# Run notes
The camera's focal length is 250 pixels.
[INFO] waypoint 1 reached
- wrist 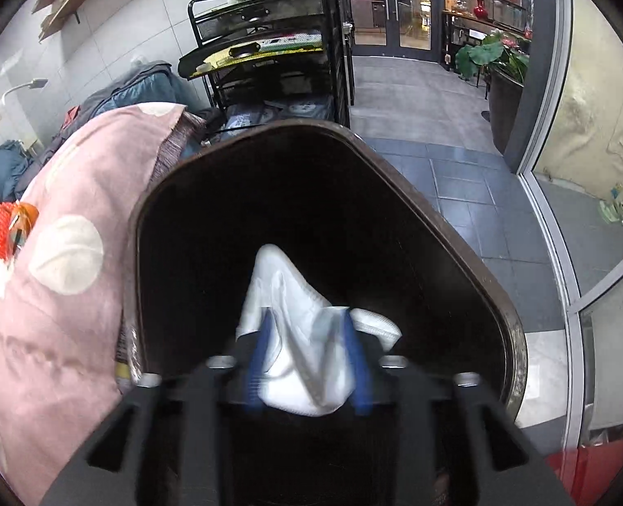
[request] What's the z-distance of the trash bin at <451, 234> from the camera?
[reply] Around 0.136 m.
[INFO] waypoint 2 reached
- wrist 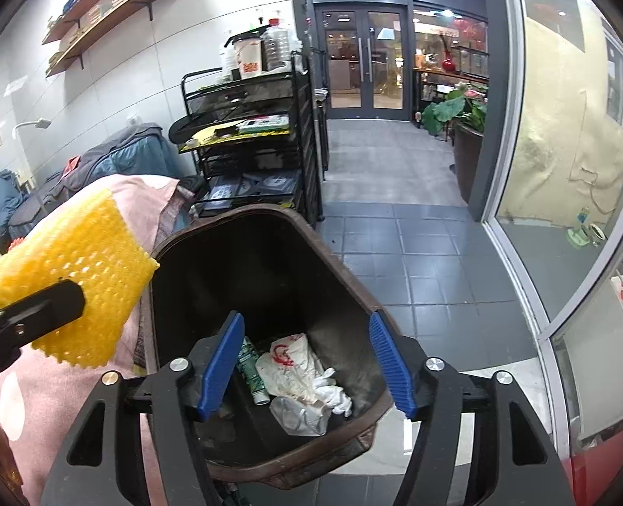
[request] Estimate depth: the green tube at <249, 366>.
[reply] Around 0.423 m.
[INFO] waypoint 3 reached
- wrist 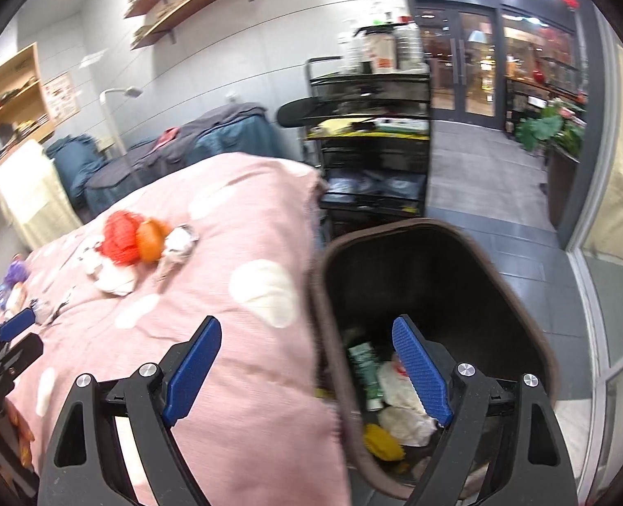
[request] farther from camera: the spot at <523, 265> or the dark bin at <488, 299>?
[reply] The spot at <523, 265>.
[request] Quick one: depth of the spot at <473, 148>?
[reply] Around 2.359 m.
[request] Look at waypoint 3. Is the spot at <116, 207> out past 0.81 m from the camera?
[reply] No.
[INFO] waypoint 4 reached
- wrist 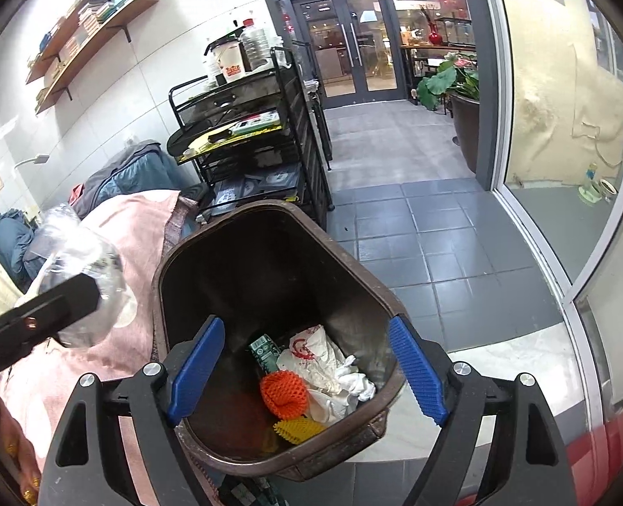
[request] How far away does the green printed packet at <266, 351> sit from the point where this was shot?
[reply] Around 0.455 m.
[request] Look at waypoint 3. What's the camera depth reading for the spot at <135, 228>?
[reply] Around 0.307 m.
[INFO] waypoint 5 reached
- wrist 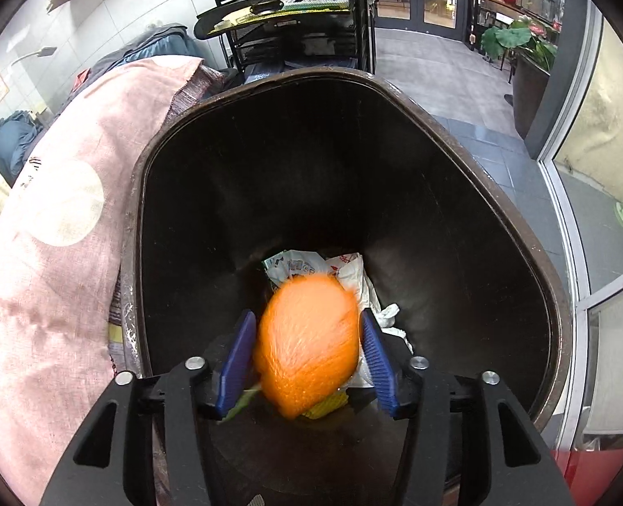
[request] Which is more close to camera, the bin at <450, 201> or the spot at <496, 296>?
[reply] The spot at <496, 296>.
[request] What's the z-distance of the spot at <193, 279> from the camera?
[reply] Around 0.185 m.
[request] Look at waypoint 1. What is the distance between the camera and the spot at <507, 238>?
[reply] Around 0.837 m.
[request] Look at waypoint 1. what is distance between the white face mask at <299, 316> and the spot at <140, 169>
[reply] Around 0.235 m.
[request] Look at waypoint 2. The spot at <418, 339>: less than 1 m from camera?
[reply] Yes.
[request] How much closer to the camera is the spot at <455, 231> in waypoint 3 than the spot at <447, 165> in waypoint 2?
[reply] 1.925 m.
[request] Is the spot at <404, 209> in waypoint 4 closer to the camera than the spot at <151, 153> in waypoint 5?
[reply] No.
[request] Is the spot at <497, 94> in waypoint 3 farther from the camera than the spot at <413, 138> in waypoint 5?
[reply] Yes.
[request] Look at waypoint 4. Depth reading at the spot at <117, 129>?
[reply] Around 1.070 m.
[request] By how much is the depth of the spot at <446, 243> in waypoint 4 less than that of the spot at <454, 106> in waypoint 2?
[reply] 0.284 m.
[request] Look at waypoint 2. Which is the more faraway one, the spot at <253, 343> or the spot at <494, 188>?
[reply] The spot at <494, 188>.
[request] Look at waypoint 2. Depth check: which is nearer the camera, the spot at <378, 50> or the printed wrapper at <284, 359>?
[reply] The printed wrapper at <284, 359>.
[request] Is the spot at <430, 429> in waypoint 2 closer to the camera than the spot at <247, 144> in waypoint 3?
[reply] Yes.
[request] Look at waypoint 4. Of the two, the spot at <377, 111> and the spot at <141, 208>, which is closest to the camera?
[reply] The spot at <141, 208>.
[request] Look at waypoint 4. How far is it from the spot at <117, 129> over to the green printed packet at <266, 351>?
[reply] Around 1.585 m.
